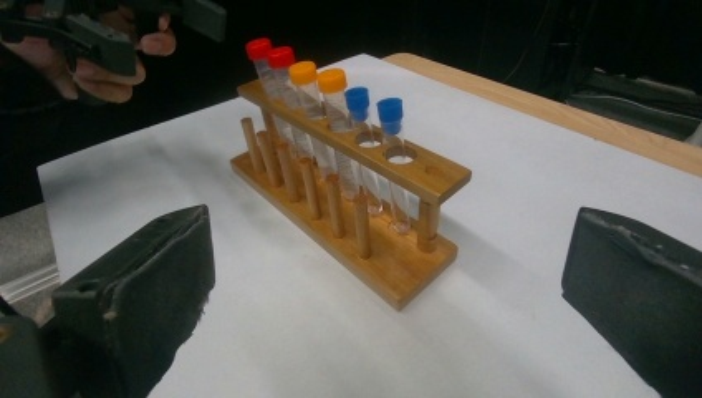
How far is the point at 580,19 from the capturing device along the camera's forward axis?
4.586 ft

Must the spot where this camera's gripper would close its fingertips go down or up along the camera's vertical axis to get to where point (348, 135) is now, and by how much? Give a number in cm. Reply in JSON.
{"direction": "up", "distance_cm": 5.4}

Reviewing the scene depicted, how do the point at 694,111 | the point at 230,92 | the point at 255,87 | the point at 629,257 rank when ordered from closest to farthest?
1. the point at 629,257
2. the point at 255,87
3. the point at 230,92
4. the point at 694,111

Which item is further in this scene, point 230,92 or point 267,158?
point 230,92

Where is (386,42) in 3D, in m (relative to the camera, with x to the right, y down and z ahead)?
(0.164, -0.700, 1.612)

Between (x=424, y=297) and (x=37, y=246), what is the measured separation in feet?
4.93

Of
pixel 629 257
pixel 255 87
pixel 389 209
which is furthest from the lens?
pixel 255 87

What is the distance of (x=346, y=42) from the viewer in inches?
59.74

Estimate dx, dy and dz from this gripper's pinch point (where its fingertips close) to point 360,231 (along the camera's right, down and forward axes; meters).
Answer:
(-0.002, 0.016, 0.140)

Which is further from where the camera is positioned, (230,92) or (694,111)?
(694,111)

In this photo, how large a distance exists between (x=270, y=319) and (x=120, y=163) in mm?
299

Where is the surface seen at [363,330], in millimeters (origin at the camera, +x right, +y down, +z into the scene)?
(9, 88, 241)

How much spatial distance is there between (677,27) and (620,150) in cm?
184.6

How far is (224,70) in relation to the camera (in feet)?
3.96

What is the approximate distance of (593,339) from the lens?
0.742 feet

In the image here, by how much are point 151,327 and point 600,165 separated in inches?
16.34

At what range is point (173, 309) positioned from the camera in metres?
0.07

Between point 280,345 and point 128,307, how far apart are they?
0.20m

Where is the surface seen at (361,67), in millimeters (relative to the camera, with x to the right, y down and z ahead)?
(19, -217, 594)

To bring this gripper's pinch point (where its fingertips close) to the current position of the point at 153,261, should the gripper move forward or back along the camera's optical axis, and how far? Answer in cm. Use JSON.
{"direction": "back", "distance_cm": 4.9}

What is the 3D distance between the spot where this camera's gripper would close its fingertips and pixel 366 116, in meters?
0.15

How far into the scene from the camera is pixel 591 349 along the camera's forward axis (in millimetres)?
221

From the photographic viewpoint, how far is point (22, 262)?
1.19m

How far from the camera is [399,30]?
5.257 ft

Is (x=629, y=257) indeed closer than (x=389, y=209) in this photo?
Yes

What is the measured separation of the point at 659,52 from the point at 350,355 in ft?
7.24

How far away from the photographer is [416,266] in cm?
26.0
